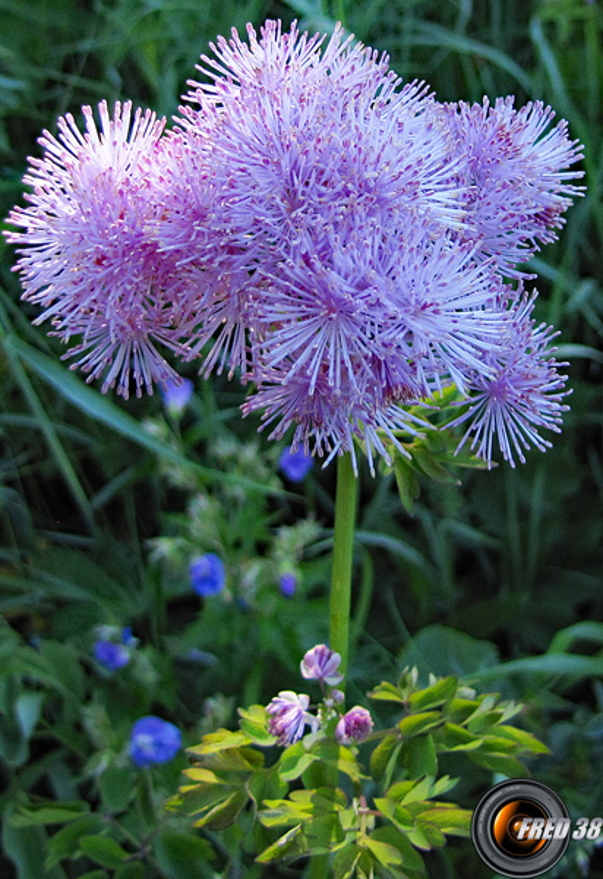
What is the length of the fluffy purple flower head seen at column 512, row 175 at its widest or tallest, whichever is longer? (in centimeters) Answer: About 2.4 cm.
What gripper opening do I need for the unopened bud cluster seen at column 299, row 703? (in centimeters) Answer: 1.2 cm or so.
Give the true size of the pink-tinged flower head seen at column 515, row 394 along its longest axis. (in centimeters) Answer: My estimate is 2.3 cm.
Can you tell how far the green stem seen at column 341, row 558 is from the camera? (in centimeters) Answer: The depth is 20.3 cm.
